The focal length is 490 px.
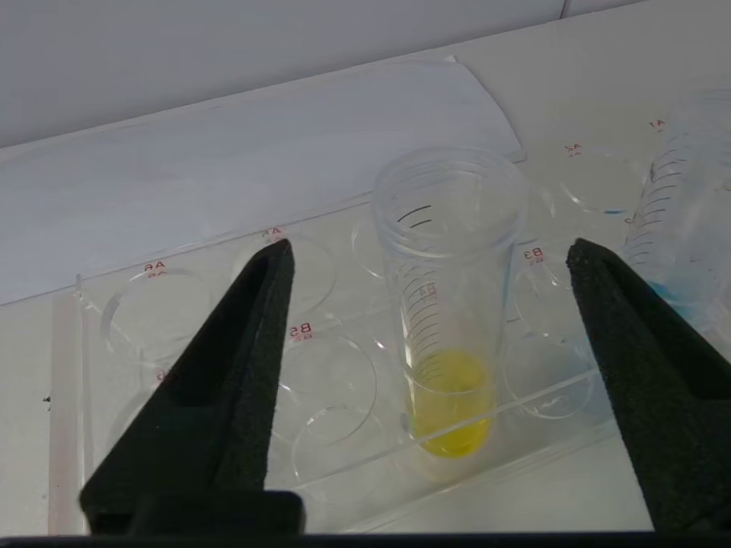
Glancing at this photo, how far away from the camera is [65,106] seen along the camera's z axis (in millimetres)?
290

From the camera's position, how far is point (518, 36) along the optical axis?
0.327 metres

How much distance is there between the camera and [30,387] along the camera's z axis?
8.28 inches

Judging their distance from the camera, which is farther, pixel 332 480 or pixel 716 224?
pixel 332 480

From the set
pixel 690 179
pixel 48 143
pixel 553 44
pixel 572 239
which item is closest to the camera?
pixel 690 179

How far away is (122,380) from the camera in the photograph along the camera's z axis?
0.210m

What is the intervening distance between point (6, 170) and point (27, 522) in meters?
0.185

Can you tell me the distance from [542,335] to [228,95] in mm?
239

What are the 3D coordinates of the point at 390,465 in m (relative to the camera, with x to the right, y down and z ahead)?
(0.010, 0.071, 0.182)

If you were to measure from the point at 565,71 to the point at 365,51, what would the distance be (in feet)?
0.425

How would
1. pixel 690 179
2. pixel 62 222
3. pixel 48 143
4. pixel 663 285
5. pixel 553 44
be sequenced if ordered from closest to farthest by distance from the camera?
pixel 690 179
pixel 663 285
pixel 62 222
pixel 48 143
pixel 553 44

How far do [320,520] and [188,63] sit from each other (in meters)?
0.256

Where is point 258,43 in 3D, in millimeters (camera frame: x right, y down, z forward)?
(-63, -137, 293)

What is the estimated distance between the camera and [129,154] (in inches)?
10.98

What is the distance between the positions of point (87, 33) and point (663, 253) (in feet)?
0.950

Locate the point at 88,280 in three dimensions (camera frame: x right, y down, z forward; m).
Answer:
(-0.129, 0.003, 0.237)

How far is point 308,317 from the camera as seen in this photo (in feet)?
0.715

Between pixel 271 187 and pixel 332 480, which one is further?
pixel 271 187

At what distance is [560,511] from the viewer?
172mm

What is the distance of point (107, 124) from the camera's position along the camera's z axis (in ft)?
0.998

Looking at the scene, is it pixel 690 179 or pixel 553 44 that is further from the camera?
pixel 553 44

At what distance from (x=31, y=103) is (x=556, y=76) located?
1.016 feet

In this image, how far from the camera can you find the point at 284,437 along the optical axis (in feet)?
0.623
